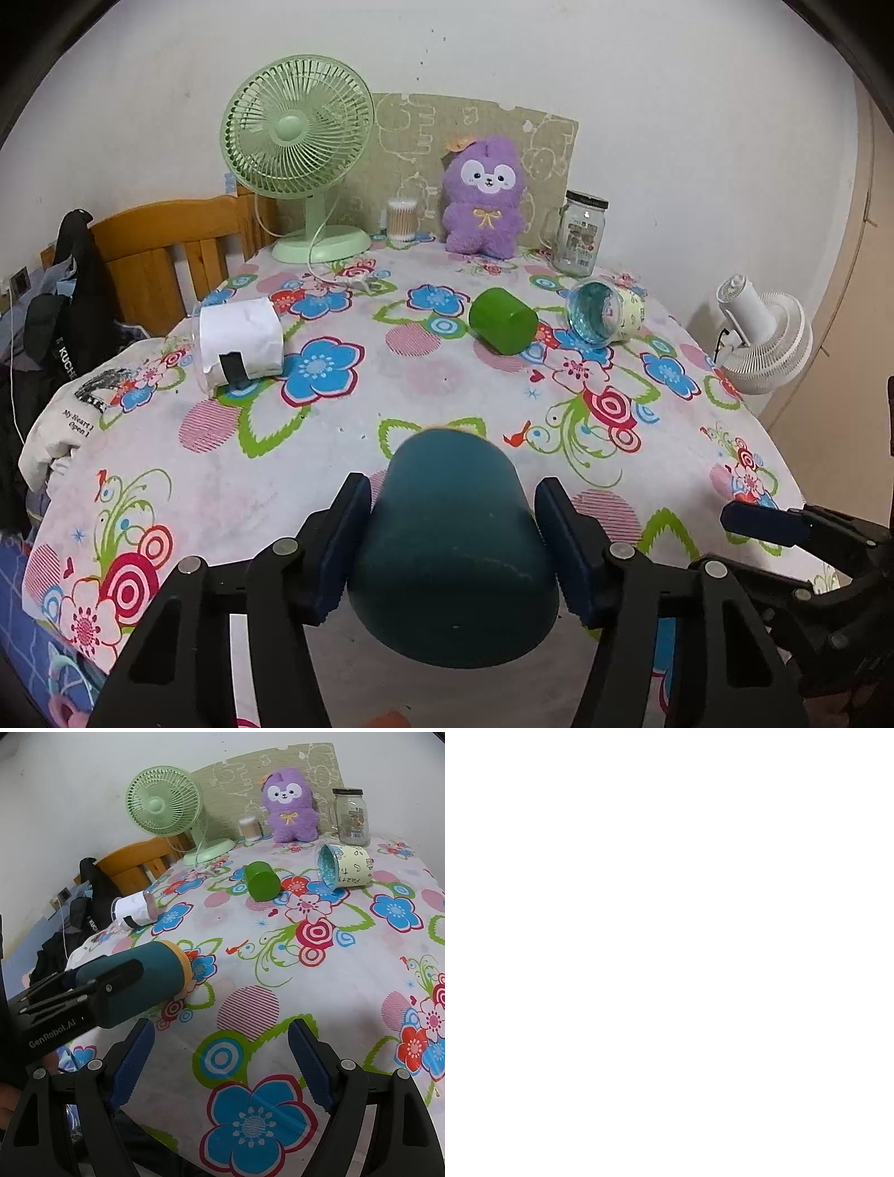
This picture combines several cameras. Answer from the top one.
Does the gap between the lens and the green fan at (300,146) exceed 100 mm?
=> Yes
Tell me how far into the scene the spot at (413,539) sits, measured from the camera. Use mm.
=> 81 mm.
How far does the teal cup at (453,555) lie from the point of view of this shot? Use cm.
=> About 7.8 cm from the camera.
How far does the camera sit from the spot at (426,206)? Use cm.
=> About 58.7 cm.
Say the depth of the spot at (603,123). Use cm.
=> Close to 46.5 cm.
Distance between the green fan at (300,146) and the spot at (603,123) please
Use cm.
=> Close to 54.7 cm.
